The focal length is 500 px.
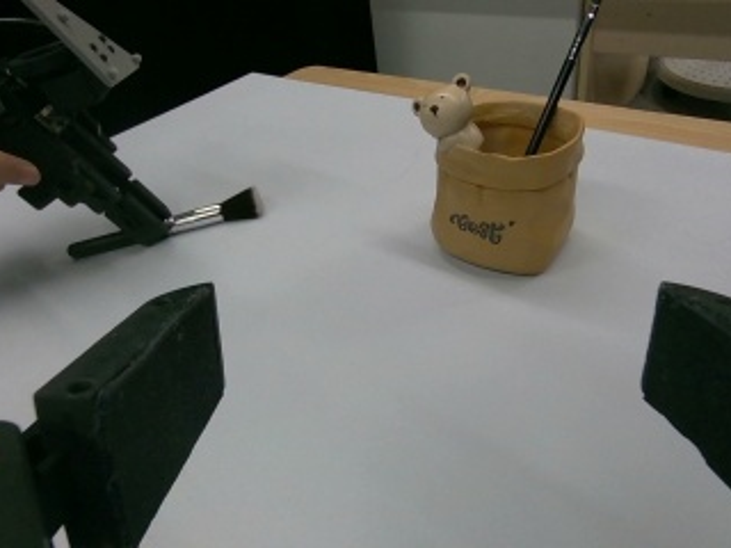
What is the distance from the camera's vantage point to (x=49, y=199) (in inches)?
12.98

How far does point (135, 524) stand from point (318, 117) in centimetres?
49.4

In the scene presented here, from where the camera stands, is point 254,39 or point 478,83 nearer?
point 254,39

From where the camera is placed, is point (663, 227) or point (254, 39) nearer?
point (663, 227)

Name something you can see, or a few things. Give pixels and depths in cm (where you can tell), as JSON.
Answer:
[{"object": "pot", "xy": [503, 190], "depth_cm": 24.9}, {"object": "thin dark brush", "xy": [560, 74]}]

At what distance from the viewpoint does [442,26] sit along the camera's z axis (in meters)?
1.541

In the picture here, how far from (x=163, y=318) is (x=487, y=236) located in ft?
0.709

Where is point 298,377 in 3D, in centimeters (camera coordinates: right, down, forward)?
(-3.4, 5.3, 25.5)

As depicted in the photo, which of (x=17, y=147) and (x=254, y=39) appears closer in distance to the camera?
(x=17, y=147)

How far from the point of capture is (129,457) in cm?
6.6

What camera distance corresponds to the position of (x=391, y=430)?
8.72 inches

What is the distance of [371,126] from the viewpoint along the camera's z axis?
48.1 centimetres

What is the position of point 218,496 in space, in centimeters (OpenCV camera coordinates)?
(-6.2, 9.4, 21.2)

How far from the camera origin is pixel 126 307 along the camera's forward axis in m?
0.327

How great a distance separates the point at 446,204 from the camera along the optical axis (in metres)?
0.280

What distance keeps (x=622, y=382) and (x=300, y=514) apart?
0.151 m

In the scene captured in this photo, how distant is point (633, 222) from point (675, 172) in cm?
7.1

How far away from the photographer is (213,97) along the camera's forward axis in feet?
2.065
